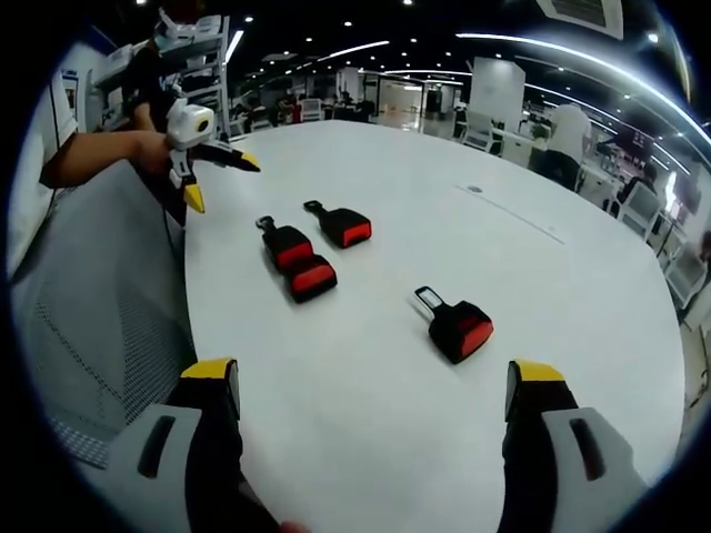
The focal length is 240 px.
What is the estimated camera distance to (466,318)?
0.669 feet

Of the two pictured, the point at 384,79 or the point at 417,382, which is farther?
the point at 384,79

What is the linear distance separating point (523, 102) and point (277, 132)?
17.732ft

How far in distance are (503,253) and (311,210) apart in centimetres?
35.3

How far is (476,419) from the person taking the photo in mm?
152

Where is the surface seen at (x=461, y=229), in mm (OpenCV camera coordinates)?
(185, -68, 408)

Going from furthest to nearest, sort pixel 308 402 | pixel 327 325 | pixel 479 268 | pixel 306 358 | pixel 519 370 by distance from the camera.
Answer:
pixel 479 268
pixel 327 325
pixel 306 358
pixel 308 402
pixel 519 370

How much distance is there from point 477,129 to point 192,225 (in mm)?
4538

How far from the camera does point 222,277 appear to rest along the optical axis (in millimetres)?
279

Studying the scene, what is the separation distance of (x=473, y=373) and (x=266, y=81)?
701.1 centimetres

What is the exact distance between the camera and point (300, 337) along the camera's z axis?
0.218m

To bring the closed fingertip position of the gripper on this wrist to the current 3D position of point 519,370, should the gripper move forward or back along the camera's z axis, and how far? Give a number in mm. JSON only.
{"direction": "back", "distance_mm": 39}

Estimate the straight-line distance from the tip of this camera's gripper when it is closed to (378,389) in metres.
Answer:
0.070

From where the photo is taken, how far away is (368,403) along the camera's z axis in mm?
169

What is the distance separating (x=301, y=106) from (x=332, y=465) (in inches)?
176.98

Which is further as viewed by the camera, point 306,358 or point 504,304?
point 504,304

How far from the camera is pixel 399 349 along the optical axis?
8.37 inches

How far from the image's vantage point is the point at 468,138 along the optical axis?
11.523 feet

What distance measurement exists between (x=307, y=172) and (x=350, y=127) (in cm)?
87.4

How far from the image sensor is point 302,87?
491.1cm

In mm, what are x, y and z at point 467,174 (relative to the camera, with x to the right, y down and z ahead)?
(353, -305, 694)

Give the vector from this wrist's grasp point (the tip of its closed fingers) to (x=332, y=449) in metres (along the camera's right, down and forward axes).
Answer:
(-0.026, 0.076, 0.011)

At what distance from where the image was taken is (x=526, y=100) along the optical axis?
10.873 feet

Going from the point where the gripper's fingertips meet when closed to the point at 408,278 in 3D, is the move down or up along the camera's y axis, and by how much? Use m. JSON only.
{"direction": "up", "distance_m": 0.046}

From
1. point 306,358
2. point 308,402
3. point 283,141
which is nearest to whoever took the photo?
point 308,402

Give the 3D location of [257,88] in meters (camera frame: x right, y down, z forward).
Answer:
(-2.713, -4.607, 4.375)

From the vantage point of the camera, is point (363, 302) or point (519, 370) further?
point (363, 302)
